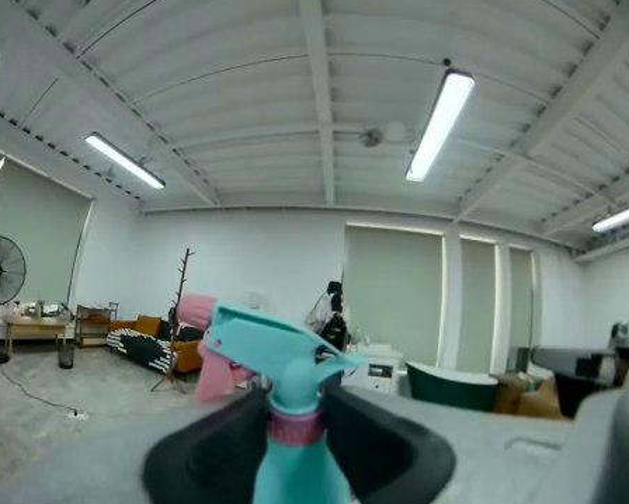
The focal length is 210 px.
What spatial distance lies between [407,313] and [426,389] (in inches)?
44.26

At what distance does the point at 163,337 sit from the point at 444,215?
464.6 cm

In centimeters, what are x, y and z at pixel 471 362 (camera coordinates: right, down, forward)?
(239.5, 155.9, 257.7)

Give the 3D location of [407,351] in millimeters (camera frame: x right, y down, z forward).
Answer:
(1363, 1378, 2732)

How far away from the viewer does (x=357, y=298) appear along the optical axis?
2982mm

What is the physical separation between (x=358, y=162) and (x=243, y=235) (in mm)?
1931

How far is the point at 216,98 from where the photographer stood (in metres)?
1.603

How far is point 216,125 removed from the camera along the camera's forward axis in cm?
191.5

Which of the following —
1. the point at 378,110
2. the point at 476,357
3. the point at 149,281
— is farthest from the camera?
the point at 149,281

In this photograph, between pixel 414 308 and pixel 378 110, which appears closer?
pixel 378 110

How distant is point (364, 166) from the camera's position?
2503mm

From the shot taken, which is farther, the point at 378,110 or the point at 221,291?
the point at 221,291

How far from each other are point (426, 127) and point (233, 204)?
2.733 meters

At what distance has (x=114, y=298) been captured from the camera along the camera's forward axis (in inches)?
108.27

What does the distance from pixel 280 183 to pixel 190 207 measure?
1633mm

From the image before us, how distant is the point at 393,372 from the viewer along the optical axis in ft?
6.966

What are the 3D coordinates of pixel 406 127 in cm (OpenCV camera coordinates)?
(76.3, -103.3, 161.2)

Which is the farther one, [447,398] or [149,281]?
[149,281]

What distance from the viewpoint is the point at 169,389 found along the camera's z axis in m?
1.710

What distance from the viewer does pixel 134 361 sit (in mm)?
2106

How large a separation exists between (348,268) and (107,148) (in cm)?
328.2

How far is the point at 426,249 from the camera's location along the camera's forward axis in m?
3.158

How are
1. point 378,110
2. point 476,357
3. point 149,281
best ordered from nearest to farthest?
point 378,110 < point 476,357 < point 149,281
